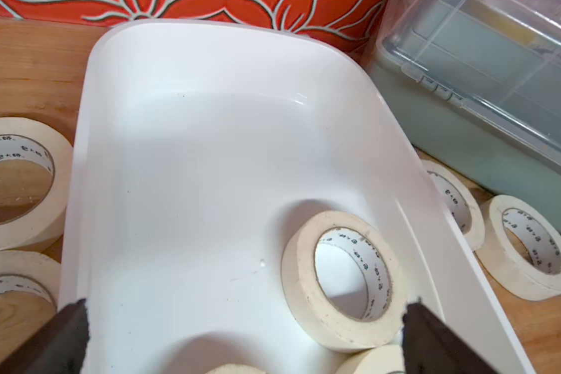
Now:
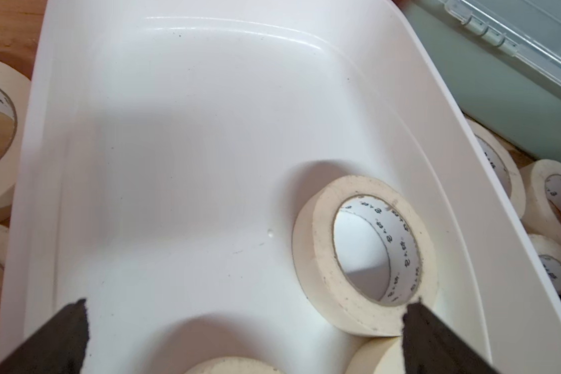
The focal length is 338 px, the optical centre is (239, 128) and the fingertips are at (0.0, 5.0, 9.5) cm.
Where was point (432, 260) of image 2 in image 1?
[400, 282]
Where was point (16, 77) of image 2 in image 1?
[53, 134]
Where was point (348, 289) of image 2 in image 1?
[328, 306]
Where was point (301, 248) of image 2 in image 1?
[288, 275]
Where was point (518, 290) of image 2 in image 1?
[472, 310]
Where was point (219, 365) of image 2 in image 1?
[220, 369]
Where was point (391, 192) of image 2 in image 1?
[364, 225]
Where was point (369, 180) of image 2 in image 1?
[344, 214]
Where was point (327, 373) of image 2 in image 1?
out of view
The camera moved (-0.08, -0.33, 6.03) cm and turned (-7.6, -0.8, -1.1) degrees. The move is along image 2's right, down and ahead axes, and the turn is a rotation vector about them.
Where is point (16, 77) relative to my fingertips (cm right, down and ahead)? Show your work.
In image 1: (53, 134)
Lens distortion: small
Without the rotation = (53, 134) rotated by (7.6, 0.8, 1.1) degrees = (58, 86)
Parallax in x = 58 - 16 = 42 px
Pixels from centre = 58 - 239 = -181 px
Depth = (focal length * move right - pixels from centre * move ahead) / parallax = (338 * (-0.08) - (-181) * 6.03) / 42 = (-27.04 - (-1091.43)) / 42 = 1064.39 / 42 = 25.3 cm
Right of the camera: about -16.9 cm
Down from the camera: about -3.5 cm
From the fingertips = (right, down, depth) - fingertips = (-16.9, -3.5, 25.3) - (0.0, 5.0, 9.5) = (-16.9, -8.5, 15.8) cm
Between the fingers? no
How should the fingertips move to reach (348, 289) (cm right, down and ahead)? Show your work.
In image 1: (328, 306)
Lens distortion: small
Without the rotation = (328, 306) rotated by (7.6, 0.8, 1.1) degrees = (325, 254)
Parallax in y = 254 - 289 = -35 px
Pixels from centre = 254 - 128 = 126 px
Depth = (focal length * move down - pixels from centre * move ahead) / parallax = (338 * (-0.33) - 126 * 6.03) / (-35) = (-111.54 - 759.78) / (-35) = -871.32 / (-35) = 24.9 cm
Right of the camera: about 8.1 cm
Down from the camera: about 11.1 cm
From the fingertips = (right, down, depth) - fingertips = (8.1, 11.1, 24.9) - (0.0, 5.0, 9.5) = (8.1, 6.1, 15.4) cm
Between the fingers? no
